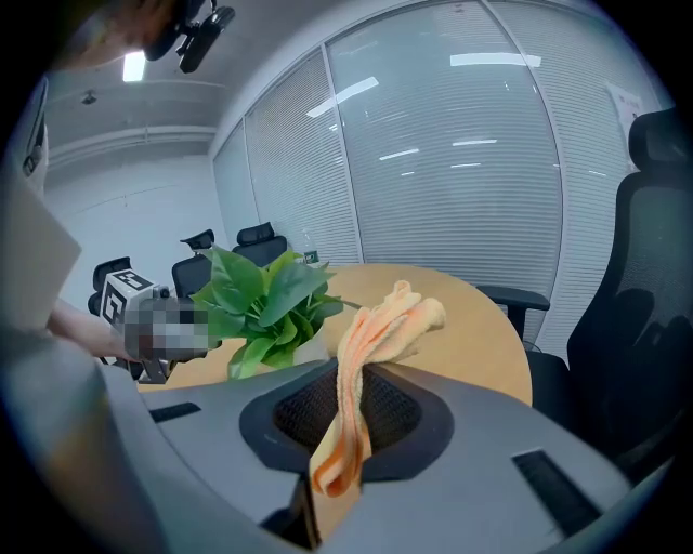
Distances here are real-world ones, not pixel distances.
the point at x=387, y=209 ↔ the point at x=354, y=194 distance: 22.2 cm
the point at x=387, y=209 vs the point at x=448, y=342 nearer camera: The point at x=448, y=342
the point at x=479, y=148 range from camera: 50.3 cm
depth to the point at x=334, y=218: 103.8 cm
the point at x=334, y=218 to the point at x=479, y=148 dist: 88.7 cm
